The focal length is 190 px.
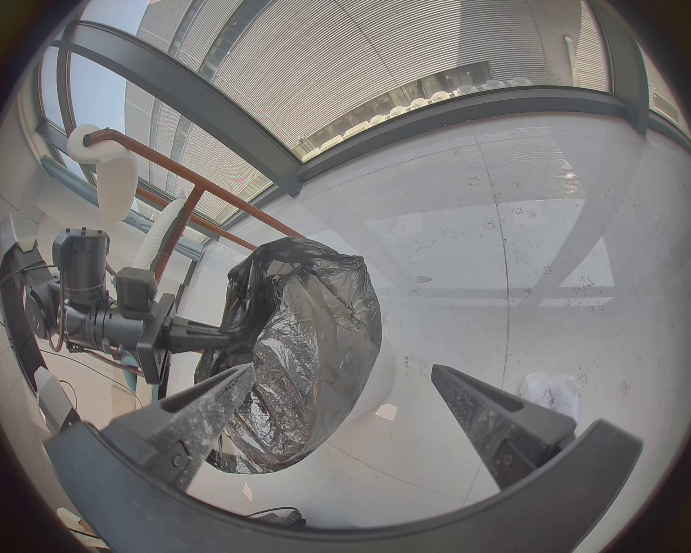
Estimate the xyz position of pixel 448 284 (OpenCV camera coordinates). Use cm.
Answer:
(19.6, 1.4, 32.0)

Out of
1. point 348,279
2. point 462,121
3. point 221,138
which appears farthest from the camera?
point 221,138

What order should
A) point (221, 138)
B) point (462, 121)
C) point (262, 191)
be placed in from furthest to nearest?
point (262, 191) > point (221, 138) > point (462, 121)

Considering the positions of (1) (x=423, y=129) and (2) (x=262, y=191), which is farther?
(2) (x=262, y=191)

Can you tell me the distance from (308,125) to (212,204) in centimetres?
113.5

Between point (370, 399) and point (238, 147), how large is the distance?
0.90m

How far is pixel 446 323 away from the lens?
0.983 ft

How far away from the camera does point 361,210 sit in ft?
1.77

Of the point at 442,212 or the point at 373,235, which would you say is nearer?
the point at 442,212

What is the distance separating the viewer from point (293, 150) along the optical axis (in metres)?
0.77

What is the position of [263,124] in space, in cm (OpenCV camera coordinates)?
(-34.7, -66.7, 62.8)

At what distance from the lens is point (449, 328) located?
29.3 centimetres

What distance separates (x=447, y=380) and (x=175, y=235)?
1.982 feet

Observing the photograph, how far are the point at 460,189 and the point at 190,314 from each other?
2.06m

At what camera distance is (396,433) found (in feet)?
0.89

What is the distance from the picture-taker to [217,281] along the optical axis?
111.7 cm

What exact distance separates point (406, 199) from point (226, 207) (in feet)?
4.78

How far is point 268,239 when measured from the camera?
89.6 cm

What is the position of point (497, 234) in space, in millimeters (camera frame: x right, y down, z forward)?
(293, -82, 287)

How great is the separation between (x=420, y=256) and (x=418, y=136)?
0.46 metres

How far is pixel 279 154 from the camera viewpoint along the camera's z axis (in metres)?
0.71

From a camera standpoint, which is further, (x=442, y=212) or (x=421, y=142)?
(x=421, y=142)

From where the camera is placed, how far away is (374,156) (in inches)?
23.82
